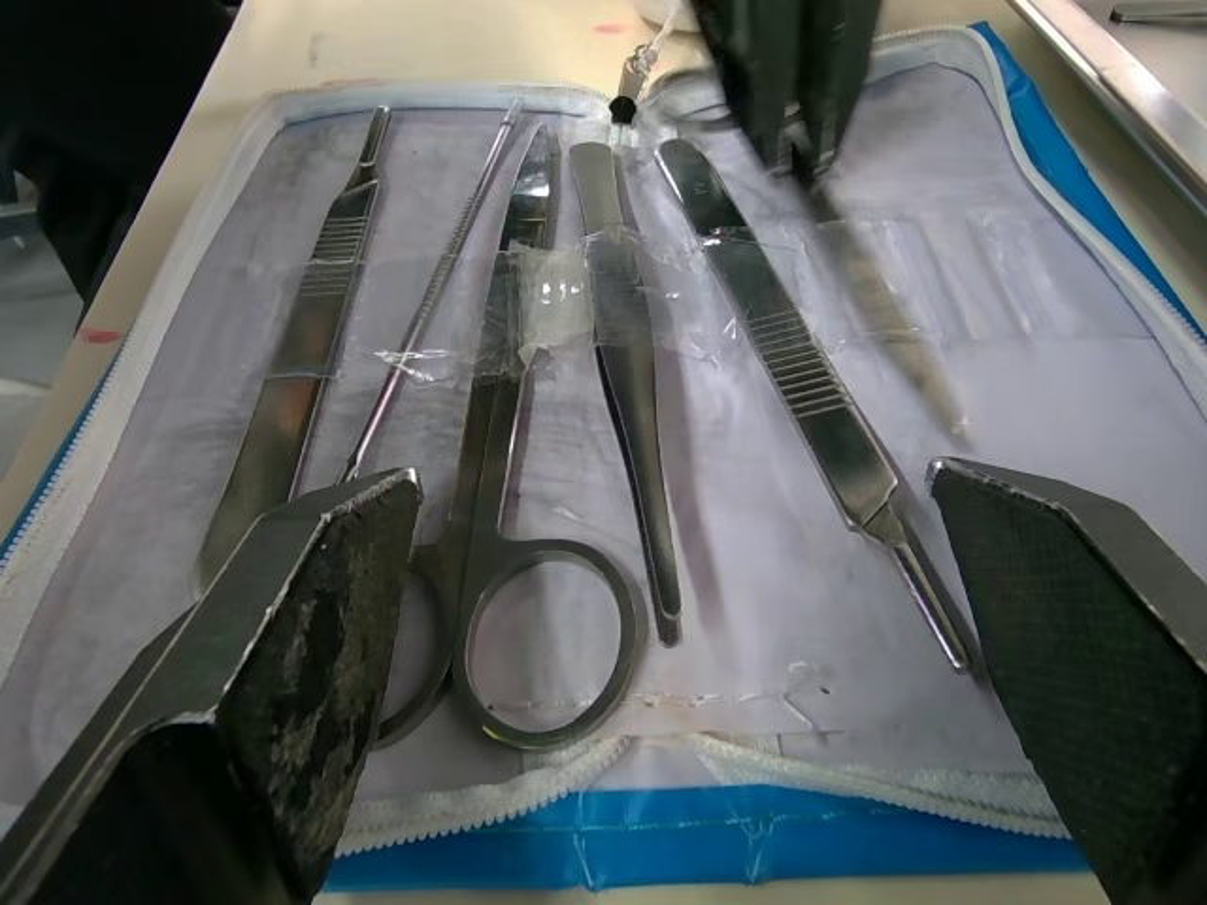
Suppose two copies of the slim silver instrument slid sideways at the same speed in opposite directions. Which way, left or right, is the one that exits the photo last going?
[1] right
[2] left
[2]
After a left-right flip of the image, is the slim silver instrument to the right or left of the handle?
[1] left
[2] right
[1]
